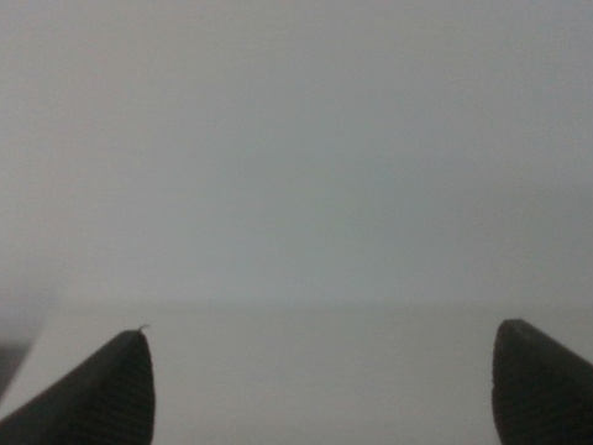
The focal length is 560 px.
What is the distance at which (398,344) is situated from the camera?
1.980 feet

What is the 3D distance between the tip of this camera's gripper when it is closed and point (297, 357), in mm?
474

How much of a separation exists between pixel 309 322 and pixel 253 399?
138 millimetres

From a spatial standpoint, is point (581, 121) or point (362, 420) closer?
point (362, 420)

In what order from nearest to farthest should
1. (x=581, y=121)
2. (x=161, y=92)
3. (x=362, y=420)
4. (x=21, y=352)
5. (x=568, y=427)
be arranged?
(x=568, y=427)
(x=362, y=420)
(x=161, y=92)
(x=581, y=121)
(x=21, y=352)

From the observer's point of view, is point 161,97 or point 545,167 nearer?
point 161,97

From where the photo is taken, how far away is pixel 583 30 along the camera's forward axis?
1.884 ft

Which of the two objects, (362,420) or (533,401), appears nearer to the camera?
(533,401)

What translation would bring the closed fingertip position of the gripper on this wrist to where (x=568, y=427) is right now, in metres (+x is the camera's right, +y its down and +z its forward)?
(0.036, 0.003, -0.031)

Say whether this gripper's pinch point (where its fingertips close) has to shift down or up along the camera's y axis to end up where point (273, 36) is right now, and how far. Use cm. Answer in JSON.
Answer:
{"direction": "up", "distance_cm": 21.3}

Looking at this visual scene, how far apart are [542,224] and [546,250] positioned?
0.04 metres

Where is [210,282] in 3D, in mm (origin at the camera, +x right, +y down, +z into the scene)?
(-101, 71, 659)

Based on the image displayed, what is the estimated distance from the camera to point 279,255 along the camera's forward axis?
0.65 m

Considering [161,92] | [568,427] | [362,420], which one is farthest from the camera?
[161,92]

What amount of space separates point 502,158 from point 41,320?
22.17 inches

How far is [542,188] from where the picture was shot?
64.0 cm

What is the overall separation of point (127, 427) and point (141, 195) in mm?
527

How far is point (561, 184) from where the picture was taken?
639 mm

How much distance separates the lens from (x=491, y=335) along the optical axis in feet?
2.05

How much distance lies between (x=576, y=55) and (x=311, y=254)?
1.167ft

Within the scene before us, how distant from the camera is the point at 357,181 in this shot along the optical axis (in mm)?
620

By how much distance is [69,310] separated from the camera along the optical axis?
64.0 centimetres

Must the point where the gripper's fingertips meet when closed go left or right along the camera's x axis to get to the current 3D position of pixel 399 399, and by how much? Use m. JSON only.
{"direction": "right", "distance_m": 0.091}

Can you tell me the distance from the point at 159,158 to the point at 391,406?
1.116 ft

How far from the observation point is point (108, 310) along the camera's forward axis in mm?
643

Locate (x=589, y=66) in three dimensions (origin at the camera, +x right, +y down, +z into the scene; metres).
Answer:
(0.311, -0.166, 0.589)

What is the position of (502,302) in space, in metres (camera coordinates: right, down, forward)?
(0.255, 0.099, 0.687)
